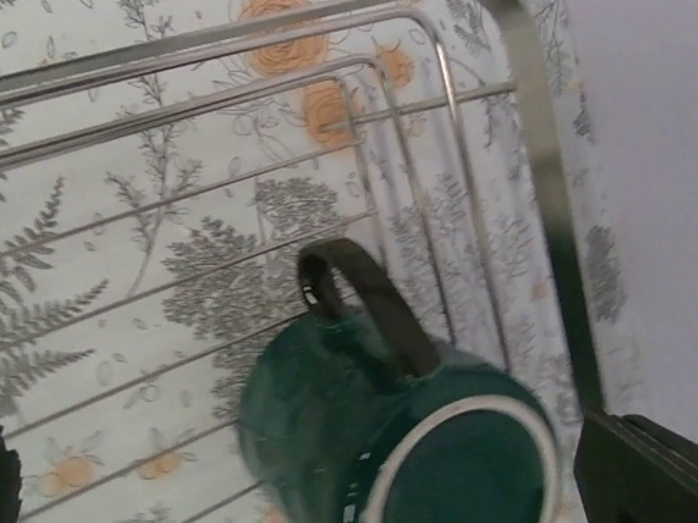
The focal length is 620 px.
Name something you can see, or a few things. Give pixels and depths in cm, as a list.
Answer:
- dark green mug [391, 453]: 17.4 cm

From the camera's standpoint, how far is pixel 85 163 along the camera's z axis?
0.23m

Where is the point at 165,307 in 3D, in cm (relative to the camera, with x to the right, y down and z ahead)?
(-7.6, 1.9, 24.9)

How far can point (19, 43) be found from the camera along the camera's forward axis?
0.21 meters

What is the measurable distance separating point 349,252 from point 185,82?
4.05 inches

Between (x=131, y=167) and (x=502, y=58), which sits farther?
(x=502, y=58)

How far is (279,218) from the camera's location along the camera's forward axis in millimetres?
268

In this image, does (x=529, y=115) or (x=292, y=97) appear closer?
(x=529, y=115)

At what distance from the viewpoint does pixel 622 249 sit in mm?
362

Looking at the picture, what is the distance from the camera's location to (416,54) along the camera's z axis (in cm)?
28.9

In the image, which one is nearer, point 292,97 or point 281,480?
point 281,480

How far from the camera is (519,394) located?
0.635ft

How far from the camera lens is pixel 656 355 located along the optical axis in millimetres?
372

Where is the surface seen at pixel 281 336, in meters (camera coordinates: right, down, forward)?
(-0.027, 0.029, 0.244)

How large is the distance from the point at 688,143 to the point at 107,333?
0.907 ft

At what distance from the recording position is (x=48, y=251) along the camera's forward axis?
22.6cm

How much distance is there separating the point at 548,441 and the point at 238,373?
130 millimetres

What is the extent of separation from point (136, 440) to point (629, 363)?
28.5 cm
